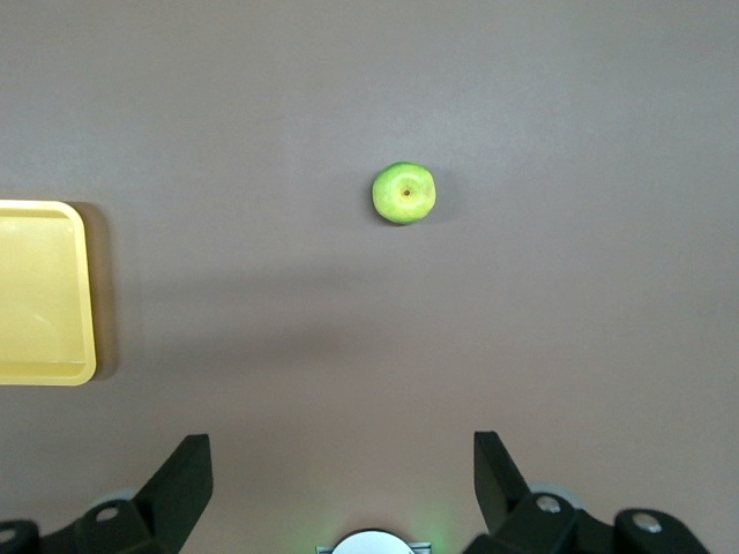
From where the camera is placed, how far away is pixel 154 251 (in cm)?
63.3

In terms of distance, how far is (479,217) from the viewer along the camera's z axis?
622 mm

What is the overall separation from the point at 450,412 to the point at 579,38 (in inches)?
21.53

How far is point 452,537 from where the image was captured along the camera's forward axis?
717mm

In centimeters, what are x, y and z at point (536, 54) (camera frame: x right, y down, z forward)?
(21.5, -29.4, 58.1)

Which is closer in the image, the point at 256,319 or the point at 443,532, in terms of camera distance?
the point at 256,319

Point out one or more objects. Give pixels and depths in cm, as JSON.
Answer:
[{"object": "apple", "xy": [404, 192], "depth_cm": 55.7}]

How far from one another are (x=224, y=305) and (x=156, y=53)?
1.145 feet

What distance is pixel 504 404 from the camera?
674mm

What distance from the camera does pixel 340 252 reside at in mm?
632

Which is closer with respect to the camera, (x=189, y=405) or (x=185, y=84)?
(x=185, y=84)

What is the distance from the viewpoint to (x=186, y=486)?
131 millimetres

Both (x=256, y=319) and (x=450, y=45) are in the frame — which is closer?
(x=450, y=45)

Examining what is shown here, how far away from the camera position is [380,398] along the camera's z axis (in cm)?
67.3

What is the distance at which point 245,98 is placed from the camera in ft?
1.949

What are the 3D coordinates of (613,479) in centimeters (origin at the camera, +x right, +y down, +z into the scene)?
(38.0, 31.6, 69.6)

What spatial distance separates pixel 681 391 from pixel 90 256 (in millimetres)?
895

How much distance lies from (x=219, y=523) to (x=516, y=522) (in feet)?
2.480
